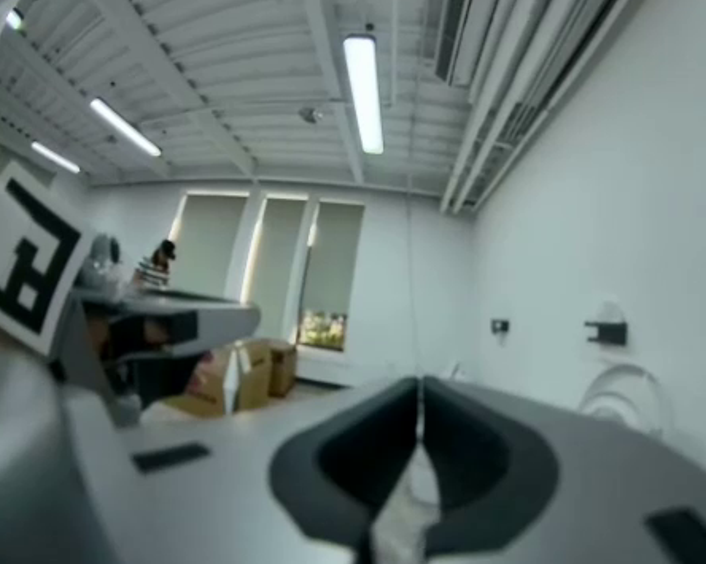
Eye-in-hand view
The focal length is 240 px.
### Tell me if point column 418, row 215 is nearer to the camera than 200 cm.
No

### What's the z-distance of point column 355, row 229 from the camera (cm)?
Approx. 328.4 cm

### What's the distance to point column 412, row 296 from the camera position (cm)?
Approx. 293.3 cm

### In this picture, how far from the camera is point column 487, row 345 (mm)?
Approx. 2067 mm

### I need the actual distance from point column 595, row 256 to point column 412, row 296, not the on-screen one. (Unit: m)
Approx. 2.249 m

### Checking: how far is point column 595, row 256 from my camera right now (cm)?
Approx. 73.2 cm

